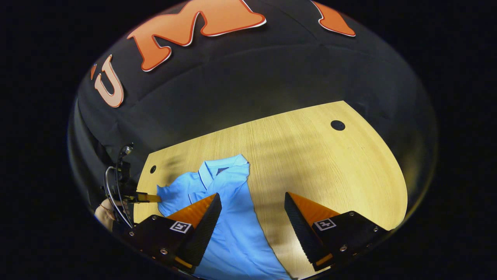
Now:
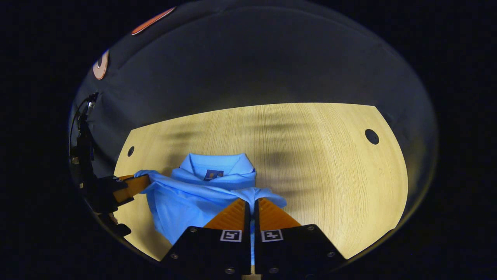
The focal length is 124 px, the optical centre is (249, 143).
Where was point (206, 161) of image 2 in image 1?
[217, 163]
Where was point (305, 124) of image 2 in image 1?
[281, 128]
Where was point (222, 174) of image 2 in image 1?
[227, 168]
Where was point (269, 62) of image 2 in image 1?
[244, 92]
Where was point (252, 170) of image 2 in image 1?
[246, 162]
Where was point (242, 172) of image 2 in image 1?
[240, 164]
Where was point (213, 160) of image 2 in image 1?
[221, 162]
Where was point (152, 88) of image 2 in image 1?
[170, 118]
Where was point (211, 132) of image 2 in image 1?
[217, 145]
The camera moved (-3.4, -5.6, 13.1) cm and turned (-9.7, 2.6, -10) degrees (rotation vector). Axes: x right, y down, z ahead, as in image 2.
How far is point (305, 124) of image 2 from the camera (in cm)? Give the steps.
Match in image 1: (281, 128)
Lens distortion: too large to triangulate
Estimated depth ≈ 28.5 cm
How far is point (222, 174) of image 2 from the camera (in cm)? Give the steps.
Match in image 1: (227, 168)
Lens distortion: too large to triangulate
Estimated depth ≈ 24.1 cm
